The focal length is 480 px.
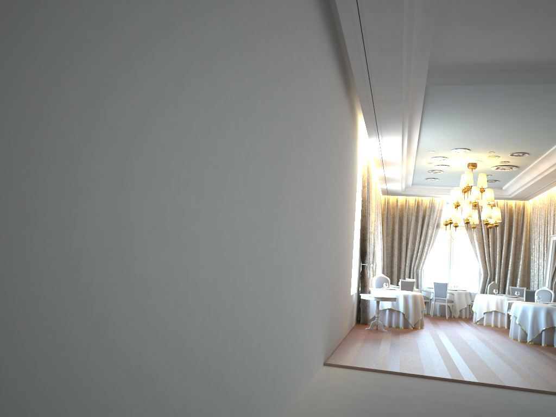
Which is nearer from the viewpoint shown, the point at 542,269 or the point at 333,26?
the point at 333,26

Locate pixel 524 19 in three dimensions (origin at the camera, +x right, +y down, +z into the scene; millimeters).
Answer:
(3042, -2338, 5948)

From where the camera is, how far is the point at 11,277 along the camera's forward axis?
49.3 inches

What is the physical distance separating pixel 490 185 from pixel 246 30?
14604mm

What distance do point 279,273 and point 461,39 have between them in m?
4.56

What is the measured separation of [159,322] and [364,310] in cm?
1014

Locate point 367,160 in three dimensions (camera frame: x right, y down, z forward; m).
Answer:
(2.17, -1.17, 11.67)

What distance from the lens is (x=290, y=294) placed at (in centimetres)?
450

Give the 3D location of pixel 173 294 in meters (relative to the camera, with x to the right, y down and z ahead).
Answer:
(-0.47, 0.38, 2.16)

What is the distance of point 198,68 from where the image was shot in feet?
7.56

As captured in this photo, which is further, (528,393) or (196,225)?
(528,393)

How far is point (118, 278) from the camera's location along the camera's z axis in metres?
1.73

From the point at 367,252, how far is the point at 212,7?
10043 mm

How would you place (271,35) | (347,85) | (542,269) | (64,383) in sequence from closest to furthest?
(64,383), (271,35), (347,85), (542,269)

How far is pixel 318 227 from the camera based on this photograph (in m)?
5.87

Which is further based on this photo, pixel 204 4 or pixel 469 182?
pixel 469 182

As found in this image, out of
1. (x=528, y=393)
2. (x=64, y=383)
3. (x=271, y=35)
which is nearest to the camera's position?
(x=64, y=383)

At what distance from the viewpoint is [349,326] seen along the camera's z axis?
400 inches

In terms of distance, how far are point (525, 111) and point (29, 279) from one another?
9.02 meters

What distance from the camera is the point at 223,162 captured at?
2686 millimetres

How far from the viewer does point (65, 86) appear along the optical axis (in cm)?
142

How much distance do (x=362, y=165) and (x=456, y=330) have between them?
4.67 m

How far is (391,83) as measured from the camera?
7.03 metres
